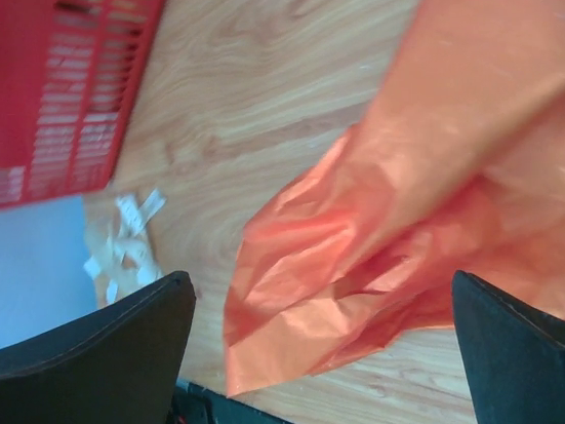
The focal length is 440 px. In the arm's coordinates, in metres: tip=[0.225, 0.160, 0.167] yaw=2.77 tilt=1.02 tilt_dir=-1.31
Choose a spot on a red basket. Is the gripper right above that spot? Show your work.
Red basket: pixel (21, 54)
Spot straight below the gripper: (451, 243)
Error right in the picture ≈ -0.406 m
Error up in the picture ≈ 0.151 m
Picture right, in the arm's axes = (cos(yaw), sin(yaw)) = (cos(2.77), sin(2.77)) = (-0.932, 0.363)
Picture up, in the arm's axes = (-sin(yaw), cos(yaw)) = (-0.363, -0.932)
Move = error right × picture right + error up × picture up = -0.406 × (-0.932, 0.363) + 0.151 × (-0.363, -0.932) = (0.324, -0.288) m
New position = tip + move = (0.225, 0.160) + (0.324, -0.288) = (0.549, -0.128) m
Distance to move = √(0.324² + (-0.288)²) = 0.433 m
Lined up (within 0.02 m)? 0.433 ≥ 0.02, so no
